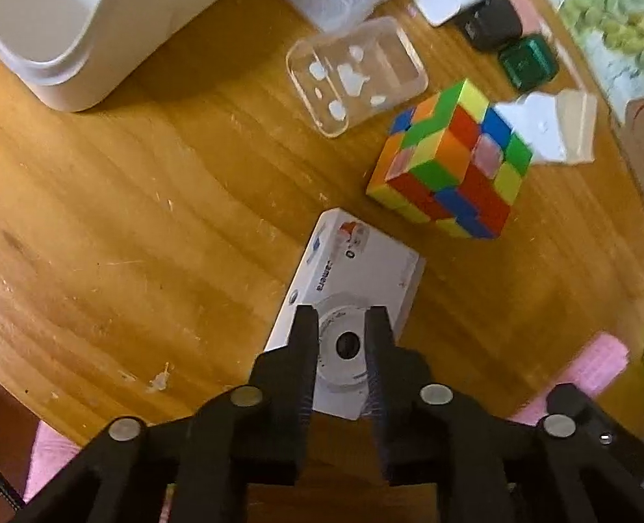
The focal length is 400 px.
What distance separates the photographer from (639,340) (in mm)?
371

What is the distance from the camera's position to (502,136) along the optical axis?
171 millimetres

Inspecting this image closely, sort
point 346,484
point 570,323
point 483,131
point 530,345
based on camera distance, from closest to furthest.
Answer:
point 483,131, point 346,484, point 530,345, point 570,323

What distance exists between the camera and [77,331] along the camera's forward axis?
0.477ft

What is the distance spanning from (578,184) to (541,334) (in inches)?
5.58

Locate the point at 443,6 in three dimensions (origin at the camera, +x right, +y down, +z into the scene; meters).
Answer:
(0.078, -0.162, 0.210)

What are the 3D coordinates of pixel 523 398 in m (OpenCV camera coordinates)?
(0.150, 0.108, 0.262)

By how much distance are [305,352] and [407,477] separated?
0.04m

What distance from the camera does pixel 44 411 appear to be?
136 mm

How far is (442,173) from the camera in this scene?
15.7cm

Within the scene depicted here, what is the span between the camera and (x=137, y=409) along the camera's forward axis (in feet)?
0.51

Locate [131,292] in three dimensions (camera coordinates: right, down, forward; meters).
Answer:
(-0.081, 0.015, 0.156)

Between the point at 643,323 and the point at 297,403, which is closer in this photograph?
the point at 297,403

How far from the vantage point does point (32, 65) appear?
8.2cm

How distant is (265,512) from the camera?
17.9 centimetres

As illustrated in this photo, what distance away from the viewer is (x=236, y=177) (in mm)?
176

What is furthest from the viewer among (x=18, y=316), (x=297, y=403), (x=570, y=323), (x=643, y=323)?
(x=643, y=323)

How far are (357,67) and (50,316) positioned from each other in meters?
0.20

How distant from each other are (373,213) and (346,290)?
5.2cm

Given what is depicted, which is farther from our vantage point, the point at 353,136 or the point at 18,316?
the point at 353,136

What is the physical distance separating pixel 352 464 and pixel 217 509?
16.7 centimetres

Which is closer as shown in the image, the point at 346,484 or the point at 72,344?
the point at 72,344

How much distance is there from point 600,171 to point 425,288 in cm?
26.1
